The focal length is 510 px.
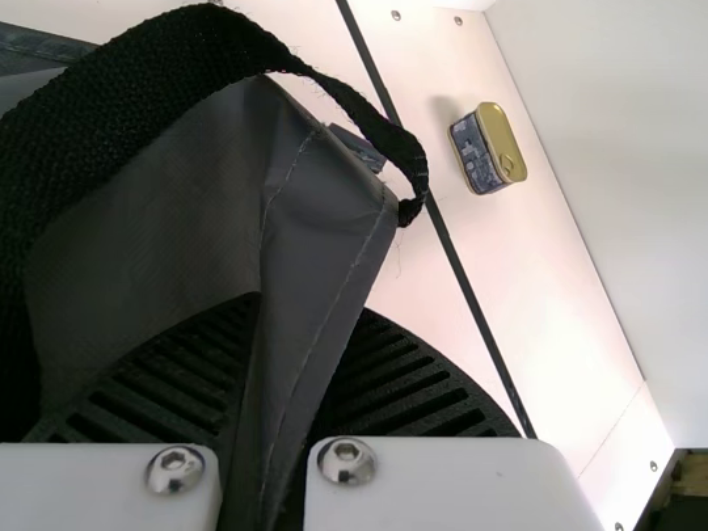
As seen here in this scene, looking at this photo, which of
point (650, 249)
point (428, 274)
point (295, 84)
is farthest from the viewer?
point (650, 249)

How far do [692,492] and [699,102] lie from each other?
1941 mm

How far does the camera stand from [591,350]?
2.252 feet

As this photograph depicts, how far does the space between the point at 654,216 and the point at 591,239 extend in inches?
3.42

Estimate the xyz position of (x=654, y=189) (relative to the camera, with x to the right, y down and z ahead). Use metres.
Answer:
(0.386, -0.098, 0.673)

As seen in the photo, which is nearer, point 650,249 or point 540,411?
point 540,411

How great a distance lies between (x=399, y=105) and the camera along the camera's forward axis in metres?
0.563

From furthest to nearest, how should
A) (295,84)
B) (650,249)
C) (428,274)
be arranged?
(650,249), (428,274), (295,84)

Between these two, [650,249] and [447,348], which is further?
[650,249]

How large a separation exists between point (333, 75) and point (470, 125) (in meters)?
0.173

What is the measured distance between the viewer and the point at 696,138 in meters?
0.624

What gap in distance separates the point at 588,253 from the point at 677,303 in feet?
0.416

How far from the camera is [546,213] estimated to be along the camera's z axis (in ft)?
2.316

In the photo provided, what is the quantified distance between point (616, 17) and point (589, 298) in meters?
0.360

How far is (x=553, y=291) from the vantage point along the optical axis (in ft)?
2.188

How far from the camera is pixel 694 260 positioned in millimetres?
668

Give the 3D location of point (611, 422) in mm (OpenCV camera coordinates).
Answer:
(330, 202, 671)

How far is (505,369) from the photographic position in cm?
56.0

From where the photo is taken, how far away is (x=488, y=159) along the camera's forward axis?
581 mm

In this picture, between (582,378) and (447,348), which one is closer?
(447,348)

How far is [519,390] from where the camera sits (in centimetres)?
56.6

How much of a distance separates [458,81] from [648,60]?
0.745 feet

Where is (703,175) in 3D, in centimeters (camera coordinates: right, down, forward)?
(42.0, -10.9, 63.1)
